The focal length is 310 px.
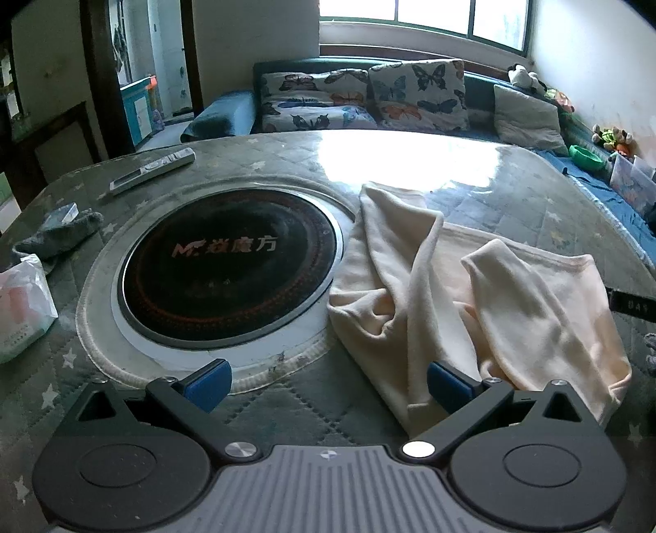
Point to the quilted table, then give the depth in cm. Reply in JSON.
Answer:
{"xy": [287, 410], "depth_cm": 18.3}

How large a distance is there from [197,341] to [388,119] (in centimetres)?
170.8

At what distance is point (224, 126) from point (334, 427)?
124.2 cm

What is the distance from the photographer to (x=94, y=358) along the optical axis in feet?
0.662

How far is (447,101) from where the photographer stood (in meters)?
1.503

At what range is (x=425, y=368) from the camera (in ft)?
0.525

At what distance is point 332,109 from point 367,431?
163.8 centimetres

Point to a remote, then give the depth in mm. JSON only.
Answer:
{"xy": [153, 170], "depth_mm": 419}

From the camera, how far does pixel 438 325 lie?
177 mm

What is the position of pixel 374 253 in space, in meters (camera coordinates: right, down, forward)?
(0.041, -0.030, 0.266)

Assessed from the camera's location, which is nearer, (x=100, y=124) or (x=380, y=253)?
(x=380, y=253)

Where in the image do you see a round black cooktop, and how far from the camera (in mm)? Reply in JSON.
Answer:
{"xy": [230, 267], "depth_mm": 280}

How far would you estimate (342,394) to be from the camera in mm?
191

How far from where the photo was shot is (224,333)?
226 mm

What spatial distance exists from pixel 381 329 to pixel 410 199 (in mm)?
201

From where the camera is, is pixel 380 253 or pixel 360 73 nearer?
pixel 380 253

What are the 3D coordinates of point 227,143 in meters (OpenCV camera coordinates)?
(-0.191, -0.274, 0.509)

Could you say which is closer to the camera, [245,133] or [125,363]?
[125,363]

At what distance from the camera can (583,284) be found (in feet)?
0.825

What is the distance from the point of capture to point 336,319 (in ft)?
0.695
